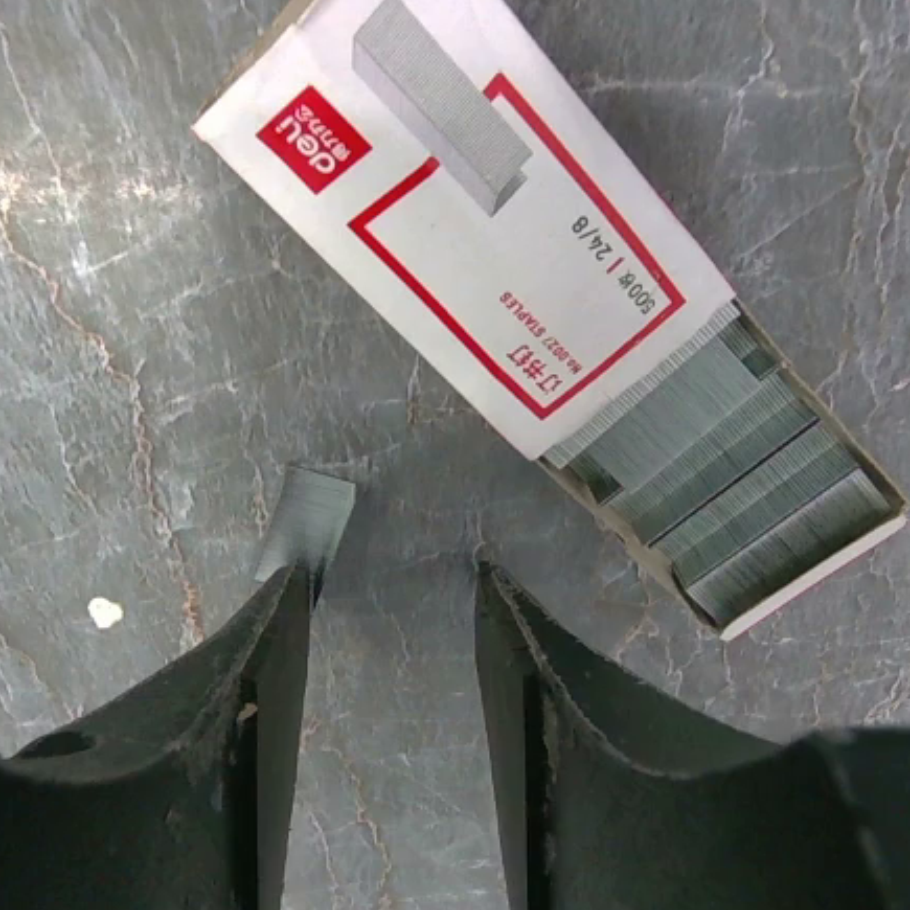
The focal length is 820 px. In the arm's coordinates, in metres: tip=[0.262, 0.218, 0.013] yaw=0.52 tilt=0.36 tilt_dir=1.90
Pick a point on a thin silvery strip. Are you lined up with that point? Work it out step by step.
Thin silvery strip: pixel (408, 70)
Spot straight below the gripper: (388, 572)
Offset right in the image: about 0.002 m
Offset up in the image: about 0.085 m
Image right, in the arm's axes = (cos(yaw), sin(yaw)) = (cos(0.52), sin(0.52)) = (0.868, 0.497)
Image up, in the arm's axes = (-sin(yaw), cos(yaw)) = (-0.497, 0.868)
Move = offset right * image right + offset up * image up = 0.002 * (0.868, 0.497) + 0.085 * (-0.497, 0.868) = (-0.041, 0.075) m
Target = tip + move = (0.262, 0.218) + (-0.041, 0.075) = (0.221, 0.293) m
Length of the move = sqrt((-0.041)^2 + 0.075^2) = 0.085 m
Lined up (within 0.02 m)? 0.085 >= 0.02, so no
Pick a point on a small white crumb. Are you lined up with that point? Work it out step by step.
Small white crumb: pixel (105, 613)
Spot straight below the gripper: (388, 572)
Offset right in the image: about -0.053 m
Offset up in the image: about -0.008 m
Image right, in the arm's axes = (cos(yaw), sin(yaw)) = (cos(0.52), sin(0.52)) = (0.868, 0.497)
Image up, in the arm's axes = (-sin(yaw), cos(yaw)) = (-0.497, 0.868)
Move = offset right * image right + offset up * image up = -0.053 * (0.868, 0.497) + (-0.008) * (-0.497, 0.868) = (-0.042, -0.033) m
Target = tip + move = (0.262, 0.218) + (-0.042, -0.033) = (0.220, 0.185) m
Length of the move = sqrt((-0.042)^2 + (-0.033)^2) = 0.053 m
Lined up (within 0.02 m)? 0.053 >= 0.02, so no
